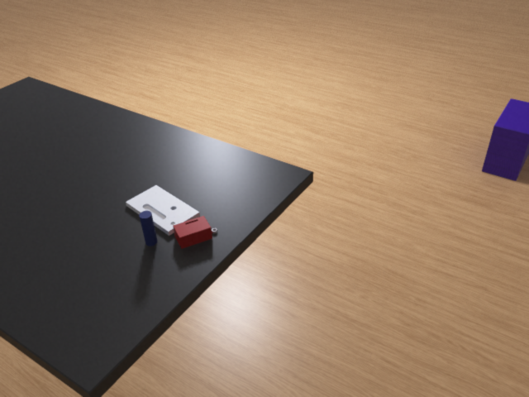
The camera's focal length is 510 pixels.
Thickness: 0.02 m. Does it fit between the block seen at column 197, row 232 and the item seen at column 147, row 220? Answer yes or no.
yes
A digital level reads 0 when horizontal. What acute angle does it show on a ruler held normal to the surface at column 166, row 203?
89°
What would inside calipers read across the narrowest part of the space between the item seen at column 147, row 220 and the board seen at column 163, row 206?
0.02 m
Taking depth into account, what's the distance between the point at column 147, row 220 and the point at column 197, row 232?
0.09 m
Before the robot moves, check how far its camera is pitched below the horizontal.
37°
